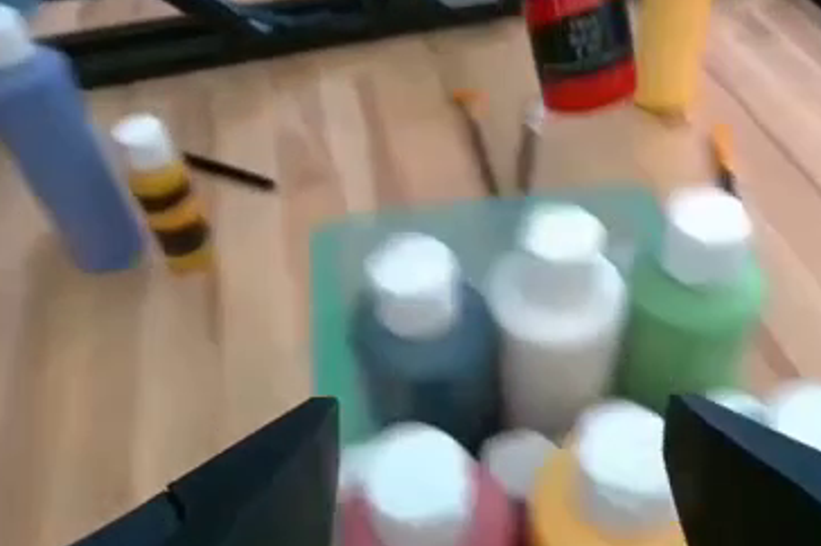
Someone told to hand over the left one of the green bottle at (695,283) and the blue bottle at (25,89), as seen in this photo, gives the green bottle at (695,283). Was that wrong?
yes
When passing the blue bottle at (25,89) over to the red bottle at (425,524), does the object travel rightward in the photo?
yes
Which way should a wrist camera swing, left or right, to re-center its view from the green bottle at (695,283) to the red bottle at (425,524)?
left
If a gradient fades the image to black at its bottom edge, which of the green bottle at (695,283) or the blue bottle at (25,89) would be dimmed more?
the green bottle
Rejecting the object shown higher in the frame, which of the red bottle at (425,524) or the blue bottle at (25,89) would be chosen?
the red bottle
